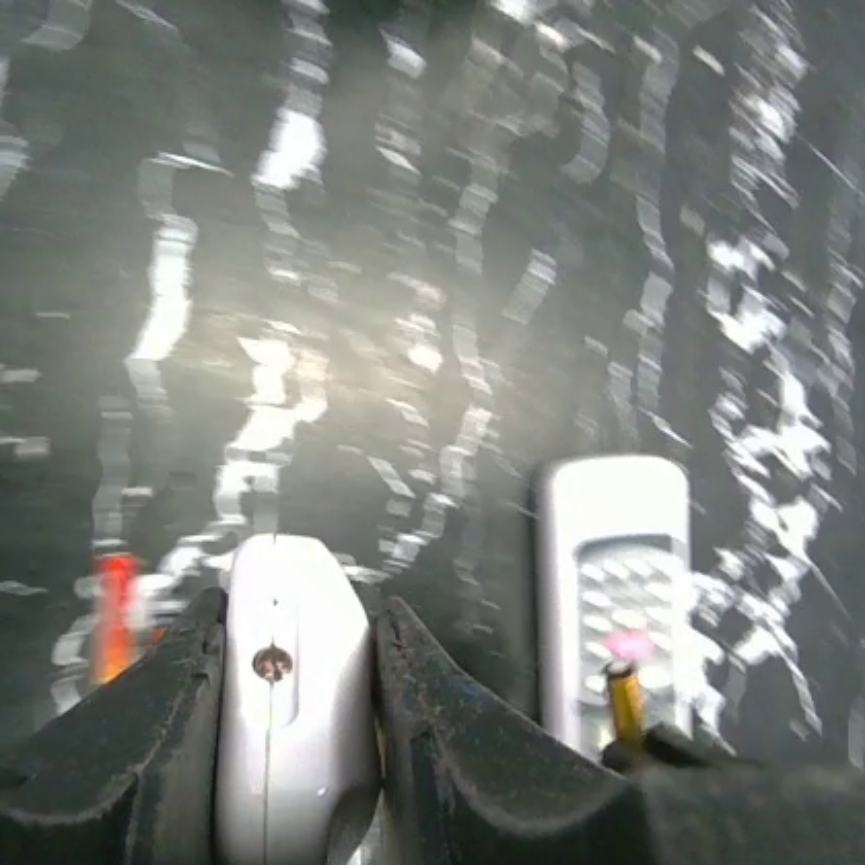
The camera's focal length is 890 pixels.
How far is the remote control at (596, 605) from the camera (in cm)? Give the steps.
Real span ~ 5.9 cm
Edges: (541, 607), (691, 604)
Span in pixels = sqrt((691 - 541)**2 + (607 - 604)**2) = 150 px
Distance from the camera = focal length * real span / span in pixels = 890 * 5.9 / 150 = 35.0 cm
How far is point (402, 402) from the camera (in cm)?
32.2
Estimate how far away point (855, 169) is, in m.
0.359
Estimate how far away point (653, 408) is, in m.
0.345
